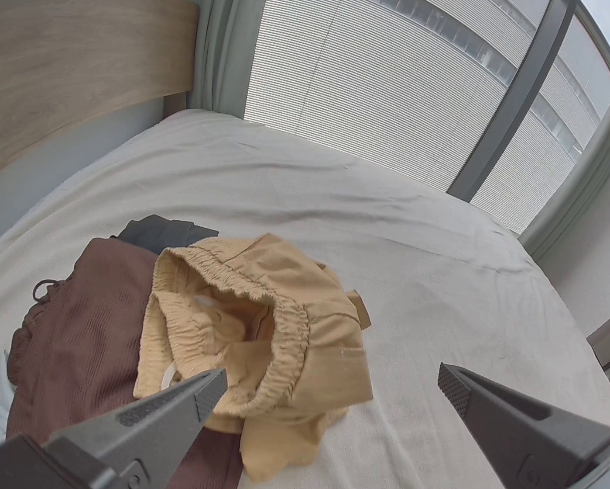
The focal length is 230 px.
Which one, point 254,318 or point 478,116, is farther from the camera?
point 478,116

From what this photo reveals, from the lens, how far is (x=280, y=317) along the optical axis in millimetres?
153

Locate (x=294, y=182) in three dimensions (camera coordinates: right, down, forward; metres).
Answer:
(-0.029, -0.171, 0.613)

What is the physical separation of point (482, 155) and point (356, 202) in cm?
109.9

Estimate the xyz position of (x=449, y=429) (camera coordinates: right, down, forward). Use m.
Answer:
(0.201, 0.264, 0.223)

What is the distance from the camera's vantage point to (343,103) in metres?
1.037

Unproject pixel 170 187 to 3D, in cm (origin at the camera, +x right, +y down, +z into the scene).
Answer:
(-28.4, -12.1, 43.8)

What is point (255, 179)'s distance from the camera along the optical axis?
561 millimetres

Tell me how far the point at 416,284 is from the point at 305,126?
998 millimetres

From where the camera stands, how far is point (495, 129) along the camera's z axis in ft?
3.193

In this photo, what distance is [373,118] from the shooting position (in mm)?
1079

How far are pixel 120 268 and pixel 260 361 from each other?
0.588 ft

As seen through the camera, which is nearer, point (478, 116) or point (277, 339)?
point (277, 339)

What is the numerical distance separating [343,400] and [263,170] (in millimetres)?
577

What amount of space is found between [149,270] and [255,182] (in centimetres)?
37.2

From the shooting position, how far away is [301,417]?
0.551 ft

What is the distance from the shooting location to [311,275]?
0.241 m

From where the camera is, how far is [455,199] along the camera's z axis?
1.115 meters

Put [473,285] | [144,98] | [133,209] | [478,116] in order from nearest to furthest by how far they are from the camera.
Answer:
[133,209] < [473,285] < [144,98] < [478,116]

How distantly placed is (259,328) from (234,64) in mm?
1071

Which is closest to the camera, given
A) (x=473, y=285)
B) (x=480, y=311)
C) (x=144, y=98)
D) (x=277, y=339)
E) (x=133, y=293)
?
(x=277, y=339)

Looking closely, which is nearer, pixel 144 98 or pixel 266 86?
pixel 144 98

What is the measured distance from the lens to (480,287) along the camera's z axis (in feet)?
1.662
